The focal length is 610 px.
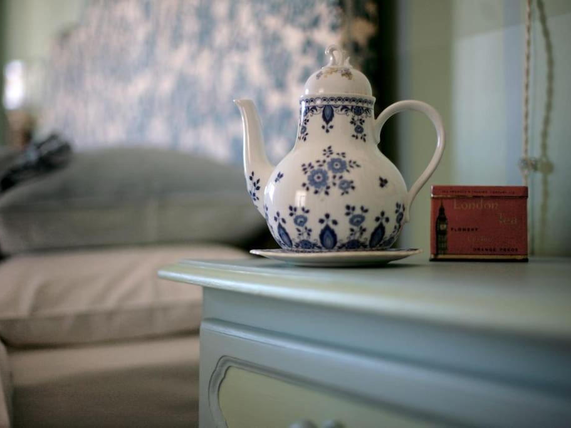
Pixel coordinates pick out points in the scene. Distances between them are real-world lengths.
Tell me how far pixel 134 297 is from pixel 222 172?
0.32 m

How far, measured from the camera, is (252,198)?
0.57 meters

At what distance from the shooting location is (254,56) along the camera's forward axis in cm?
119

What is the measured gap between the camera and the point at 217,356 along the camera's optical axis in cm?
53

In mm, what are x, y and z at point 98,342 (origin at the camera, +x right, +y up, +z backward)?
(-265, -182, -862)

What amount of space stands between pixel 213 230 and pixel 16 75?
2658mm

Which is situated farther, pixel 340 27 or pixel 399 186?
pixel 340 27

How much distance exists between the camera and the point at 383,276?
0.41 meters

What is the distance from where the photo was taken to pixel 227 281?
48cm

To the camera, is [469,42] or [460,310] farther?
[469,42]

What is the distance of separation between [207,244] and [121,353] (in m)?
0.26

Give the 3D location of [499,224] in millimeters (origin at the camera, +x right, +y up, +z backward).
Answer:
(202, -10, -582)

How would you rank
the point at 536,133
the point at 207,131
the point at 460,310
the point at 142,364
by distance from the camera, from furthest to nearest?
the point at 207,131, the point at 142,364, the point at 536,133, the point at 460,310

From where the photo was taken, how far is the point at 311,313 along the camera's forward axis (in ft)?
1.43

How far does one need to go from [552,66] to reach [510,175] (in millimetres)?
127

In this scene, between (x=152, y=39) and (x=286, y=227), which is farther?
(x=152, y=39)

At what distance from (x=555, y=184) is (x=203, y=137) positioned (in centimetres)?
90

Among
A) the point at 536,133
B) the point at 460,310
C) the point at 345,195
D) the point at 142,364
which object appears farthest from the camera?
the point at 142,364

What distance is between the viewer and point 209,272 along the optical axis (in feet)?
1.68

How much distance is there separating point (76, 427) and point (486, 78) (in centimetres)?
67

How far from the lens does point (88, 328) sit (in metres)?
0.85

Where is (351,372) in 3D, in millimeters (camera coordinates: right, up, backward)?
(42, -101, -391)

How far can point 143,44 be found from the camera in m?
1.72
